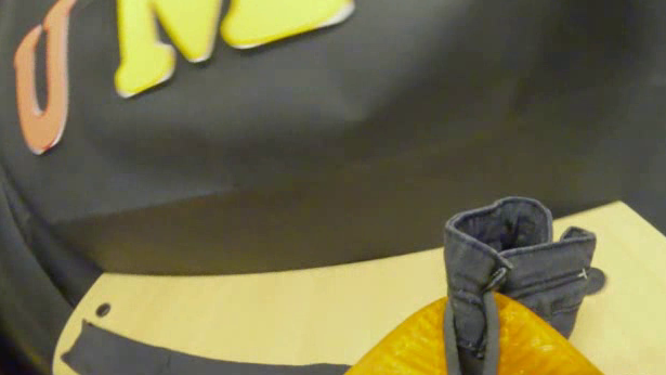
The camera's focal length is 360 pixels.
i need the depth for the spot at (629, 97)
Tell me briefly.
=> The spot at (629, 97) has a depth from the camera of 36.4 cm.
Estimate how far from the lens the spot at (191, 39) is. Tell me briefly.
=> The spot at (191, 39) is at a depth of 43.3 cm.
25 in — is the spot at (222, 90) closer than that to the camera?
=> yes
